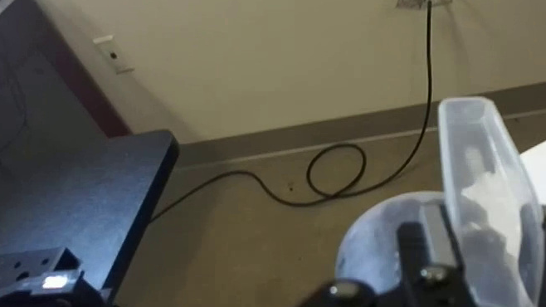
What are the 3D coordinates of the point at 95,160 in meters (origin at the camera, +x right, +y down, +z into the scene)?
(-0.152, 0.007, 0.565)

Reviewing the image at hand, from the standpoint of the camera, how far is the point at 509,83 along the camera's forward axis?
5.099ft

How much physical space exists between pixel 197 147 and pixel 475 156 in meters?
1.821

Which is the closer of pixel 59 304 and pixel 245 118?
pixel 59 304

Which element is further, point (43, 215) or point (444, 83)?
point (444, 83)

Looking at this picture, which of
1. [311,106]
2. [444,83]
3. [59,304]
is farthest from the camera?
[311,106]

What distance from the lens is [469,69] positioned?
1557 mm

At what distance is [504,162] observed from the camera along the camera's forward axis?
0.579ft

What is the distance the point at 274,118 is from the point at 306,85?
0.563ft

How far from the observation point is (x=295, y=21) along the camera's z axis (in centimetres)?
157.9

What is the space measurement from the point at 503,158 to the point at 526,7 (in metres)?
1.370

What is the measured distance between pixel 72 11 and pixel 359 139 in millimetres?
847

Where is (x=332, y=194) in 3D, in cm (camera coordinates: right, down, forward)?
(16.9, 11.6, 171.9)

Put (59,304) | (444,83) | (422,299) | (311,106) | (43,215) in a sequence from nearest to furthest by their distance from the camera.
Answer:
(422,299), (59,304), (43,215), (444,83), (311,106)

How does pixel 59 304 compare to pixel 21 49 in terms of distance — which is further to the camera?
pixel 21 49

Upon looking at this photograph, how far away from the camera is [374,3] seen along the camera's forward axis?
4.879 ft

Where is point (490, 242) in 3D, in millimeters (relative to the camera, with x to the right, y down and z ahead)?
(58, 24, 155)

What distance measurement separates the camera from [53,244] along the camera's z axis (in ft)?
1.620

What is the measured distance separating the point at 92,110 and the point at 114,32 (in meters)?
0.283

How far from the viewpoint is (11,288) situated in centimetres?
41.8

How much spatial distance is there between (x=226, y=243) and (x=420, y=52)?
0.752 metres

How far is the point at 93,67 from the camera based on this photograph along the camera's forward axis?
1855 mm

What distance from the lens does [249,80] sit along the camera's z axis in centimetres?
175.5
